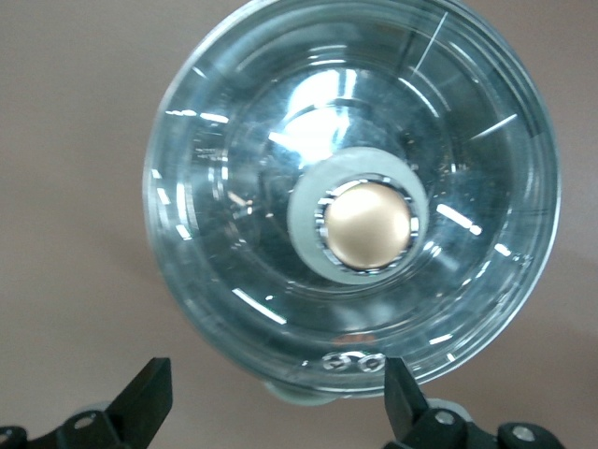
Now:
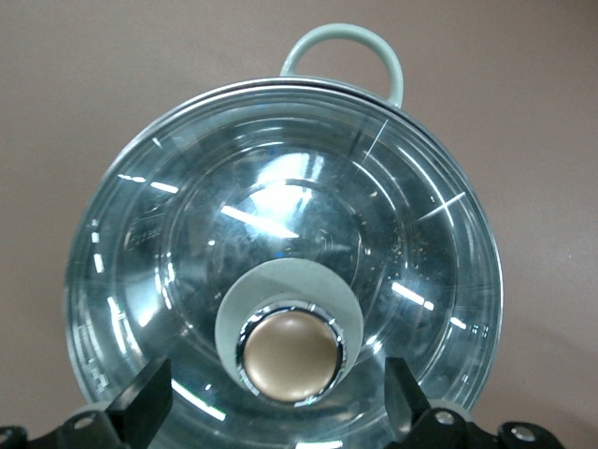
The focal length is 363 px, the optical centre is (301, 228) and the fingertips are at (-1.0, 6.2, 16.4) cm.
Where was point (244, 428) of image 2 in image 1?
[305, 328]
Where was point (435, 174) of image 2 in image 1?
[499, 80]
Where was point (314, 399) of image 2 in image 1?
[393, 266]
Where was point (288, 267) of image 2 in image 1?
[355, 154]
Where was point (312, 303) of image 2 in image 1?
[384, 177]
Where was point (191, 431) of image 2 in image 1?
[257, 331]
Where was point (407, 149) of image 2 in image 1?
[468, 49]
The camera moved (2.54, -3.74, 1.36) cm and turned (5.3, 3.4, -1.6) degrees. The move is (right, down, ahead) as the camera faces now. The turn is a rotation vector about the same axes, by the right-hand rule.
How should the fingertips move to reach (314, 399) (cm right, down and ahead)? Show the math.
Same point in image 1: (393, 266)
Lens distortion: small
Corrected for the turn = (393, 266) rotated by (-5.3, -3.4, 1.6) degrees = (370, 302)
Parallax in y = 302 - 399 = -97 px
Pixels from centre = 302 - 228 = 74 px
Depth = (focal length * move down - pixels from centre * move ahead) / parallax = (363 * (-3.74) - 74 * 1.36) / (-97) = (-1357.62 - 100.64) / (-97) = -1458.26 / (-97) = 15.0 cm
Right of the camera = (x - centre x) * depth / focal length = (314 - 301) * 15.0 / 363 = 0.5 cm
Down from the camera = (y - centre y) * depth / focal length = (399 - 228) * 15.0 / 363 = 7.1 cm
Offset = (right, down, depth) - fingertips = (0.5, 7.1, 15.0) - (-1.0, 6.2, 16.4) = (1.5, 0.9, -1.4) cm
Would closing now pinch that exact spot? yes
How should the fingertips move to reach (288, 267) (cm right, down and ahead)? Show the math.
Same point in image 1: (355, 154)
Lens distortion: small
Corrected for the turn = (355, 154) rotated by (-5.3, -3.4, 1.6) degrees = (334, 190)
Parallax in y = 190 - 267 = -77 px
Pixels from centre = 190 - 228 = -38 px
Depth = (focal length * move down - pixels from centre * move ahead) / parallax = (363 * (-3.74) - (-38) * 1.36) / (-77) = (-1357.62 - (-51.68)) / (-77) = -1305.94 / (-77) = 17.0 cm
Right of the camera = (x - centre x) * depth / focal length = (288 - 301) * 17.0 / 363 = -0.6 cm
Down from the camera = (y - centre y) * depth / focal length = (267 - 228) * 17.0 / 363 = 1.8 cm
Offset = (right, down, depth) - fingertips = (-0.6, 1.8, 17.0) - (-1.0, 6.2, 16.4) = (0.4, -4.4, 0.6) cm
Would closing now pinch that exact spot? no
